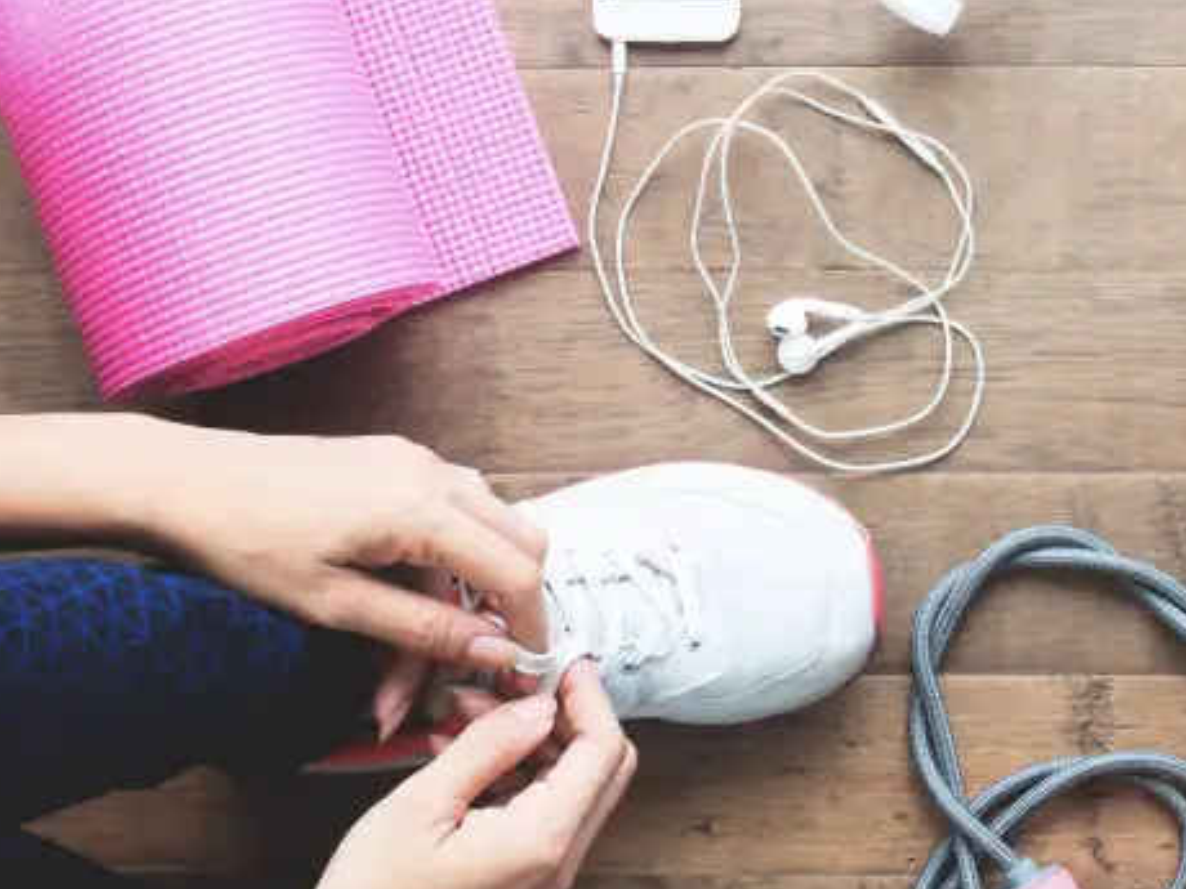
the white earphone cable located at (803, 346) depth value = 94.6 cm.
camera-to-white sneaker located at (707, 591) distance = 90.7 cm.
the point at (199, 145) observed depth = 86.8 cm.
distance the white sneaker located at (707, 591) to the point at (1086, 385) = 17.8 cm.
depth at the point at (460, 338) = 96.4 cm.
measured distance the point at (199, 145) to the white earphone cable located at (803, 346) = 24.4 cm.
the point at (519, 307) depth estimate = 96.4 cm.
